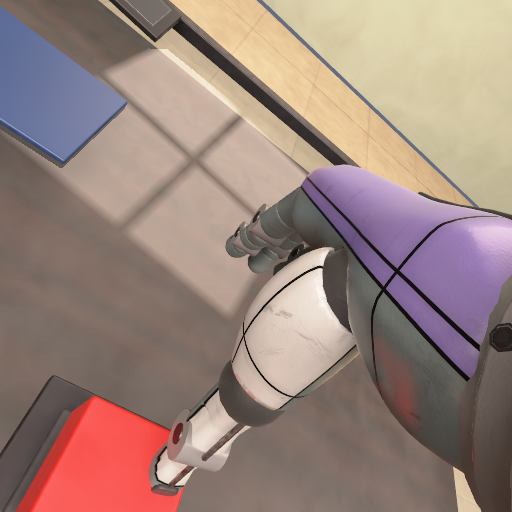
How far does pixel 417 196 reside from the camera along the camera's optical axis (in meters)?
0.094

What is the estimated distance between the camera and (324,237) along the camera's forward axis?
0.345 ft

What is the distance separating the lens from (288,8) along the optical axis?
309.3 centimetres

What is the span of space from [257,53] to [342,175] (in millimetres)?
2799

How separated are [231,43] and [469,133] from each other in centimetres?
238.3

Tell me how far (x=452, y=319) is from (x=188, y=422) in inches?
3.84

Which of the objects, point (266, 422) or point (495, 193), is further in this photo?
point (495, 193)

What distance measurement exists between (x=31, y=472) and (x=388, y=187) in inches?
8.08

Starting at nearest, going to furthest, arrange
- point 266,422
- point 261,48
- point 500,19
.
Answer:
1. point 266,422
2. point 261,48
3. point 500,19

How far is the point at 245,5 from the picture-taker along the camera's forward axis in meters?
2.834

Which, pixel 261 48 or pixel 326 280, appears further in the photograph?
pixel 261 48

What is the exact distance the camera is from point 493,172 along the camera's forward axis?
12.053 feet

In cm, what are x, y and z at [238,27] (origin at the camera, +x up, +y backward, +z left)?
(156.9, -258.3, 12.0)

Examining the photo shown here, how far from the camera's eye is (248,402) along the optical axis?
4.16 inches

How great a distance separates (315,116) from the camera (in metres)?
2.637

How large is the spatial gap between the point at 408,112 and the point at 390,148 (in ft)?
1.720

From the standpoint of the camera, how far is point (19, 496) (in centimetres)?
17.5

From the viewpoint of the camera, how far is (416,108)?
3.417 m

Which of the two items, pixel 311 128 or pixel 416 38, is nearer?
pixel 311 128

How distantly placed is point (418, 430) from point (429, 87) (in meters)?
3.833

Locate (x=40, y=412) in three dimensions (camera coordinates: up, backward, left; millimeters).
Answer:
(-83, -199, 114)

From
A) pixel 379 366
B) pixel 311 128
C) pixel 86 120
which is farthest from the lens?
pixel 311 128

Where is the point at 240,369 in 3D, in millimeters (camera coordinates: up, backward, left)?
(-32, -105, 4)
